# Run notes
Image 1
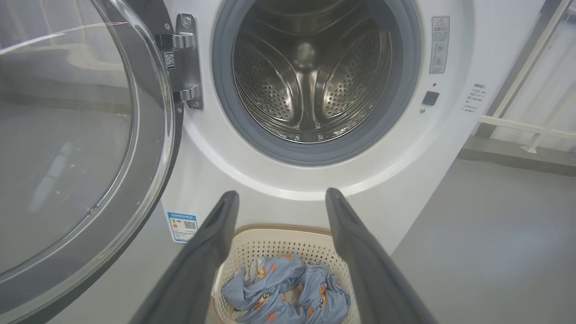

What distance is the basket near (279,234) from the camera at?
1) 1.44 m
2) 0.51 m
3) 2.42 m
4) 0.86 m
2
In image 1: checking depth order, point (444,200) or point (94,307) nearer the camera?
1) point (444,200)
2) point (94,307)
2
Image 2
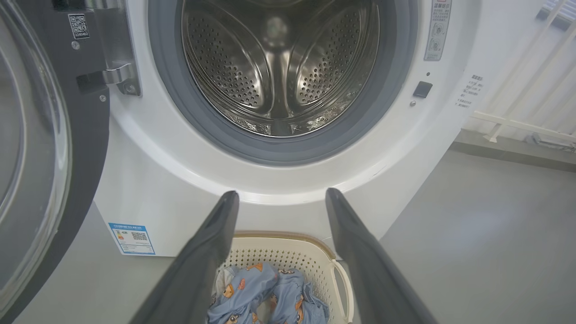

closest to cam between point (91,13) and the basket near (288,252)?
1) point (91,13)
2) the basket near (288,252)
1
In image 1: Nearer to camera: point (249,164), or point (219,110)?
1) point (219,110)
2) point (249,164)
1
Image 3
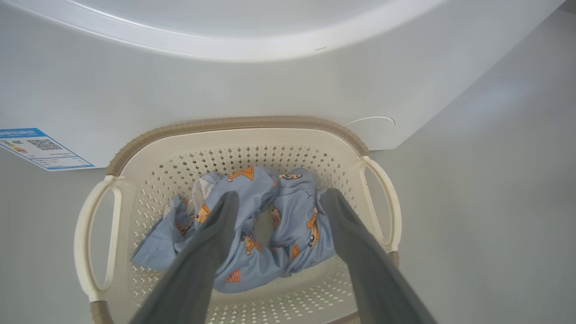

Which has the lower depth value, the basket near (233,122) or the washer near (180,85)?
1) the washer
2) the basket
1
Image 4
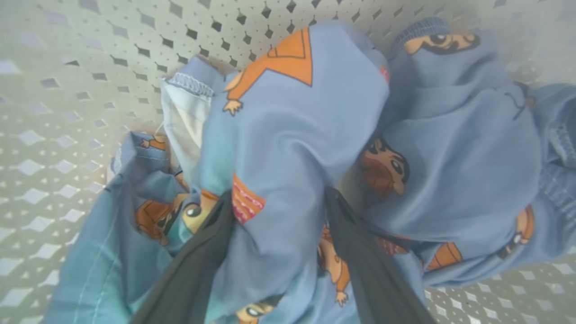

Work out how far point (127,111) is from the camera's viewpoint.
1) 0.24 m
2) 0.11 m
2
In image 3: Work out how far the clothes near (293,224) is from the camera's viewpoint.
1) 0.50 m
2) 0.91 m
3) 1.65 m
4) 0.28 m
4
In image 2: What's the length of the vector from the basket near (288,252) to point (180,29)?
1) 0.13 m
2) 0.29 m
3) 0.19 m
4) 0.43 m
4
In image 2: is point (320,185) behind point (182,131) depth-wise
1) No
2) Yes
2
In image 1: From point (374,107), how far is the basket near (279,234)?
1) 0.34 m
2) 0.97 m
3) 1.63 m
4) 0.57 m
1
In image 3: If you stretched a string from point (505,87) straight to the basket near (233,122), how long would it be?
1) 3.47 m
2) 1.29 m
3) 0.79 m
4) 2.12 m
3
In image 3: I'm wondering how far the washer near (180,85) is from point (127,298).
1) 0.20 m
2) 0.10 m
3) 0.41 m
1
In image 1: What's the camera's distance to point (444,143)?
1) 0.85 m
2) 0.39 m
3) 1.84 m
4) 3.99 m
2
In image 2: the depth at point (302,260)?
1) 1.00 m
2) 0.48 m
2
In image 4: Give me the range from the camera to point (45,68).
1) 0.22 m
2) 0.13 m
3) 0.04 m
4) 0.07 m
4
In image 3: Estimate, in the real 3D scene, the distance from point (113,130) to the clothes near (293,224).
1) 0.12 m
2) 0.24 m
2
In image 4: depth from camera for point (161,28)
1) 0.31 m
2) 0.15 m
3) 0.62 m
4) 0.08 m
4
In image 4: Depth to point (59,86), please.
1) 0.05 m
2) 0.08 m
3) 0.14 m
2
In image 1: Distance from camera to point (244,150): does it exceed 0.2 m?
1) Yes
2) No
1
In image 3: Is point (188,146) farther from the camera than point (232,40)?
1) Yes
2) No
1
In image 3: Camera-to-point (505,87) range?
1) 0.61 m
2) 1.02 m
1
